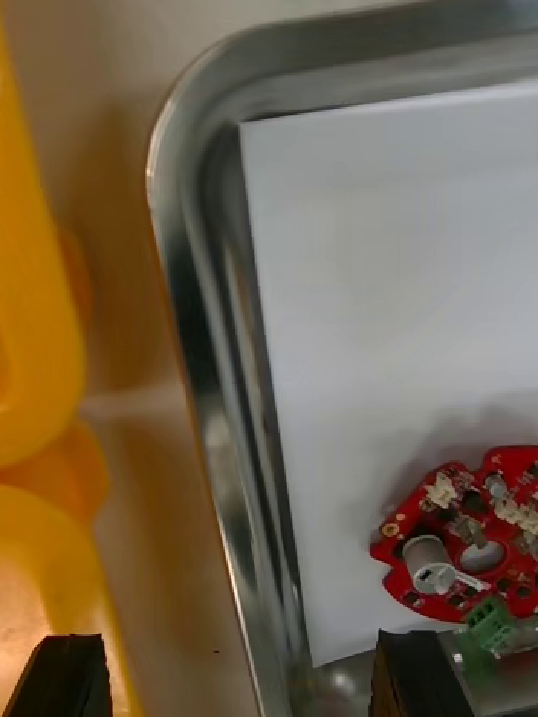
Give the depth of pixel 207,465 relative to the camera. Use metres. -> ~0.18 m
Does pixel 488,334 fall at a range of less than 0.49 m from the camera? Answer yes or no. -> yes
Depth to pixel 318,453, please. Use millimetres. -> ~218 mm
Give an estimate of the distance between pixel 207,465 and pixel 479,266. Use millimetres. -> ~113 mm
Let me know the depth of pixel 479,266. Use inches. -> ~8 in
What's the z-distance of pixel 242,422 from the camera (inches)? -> ~8 in
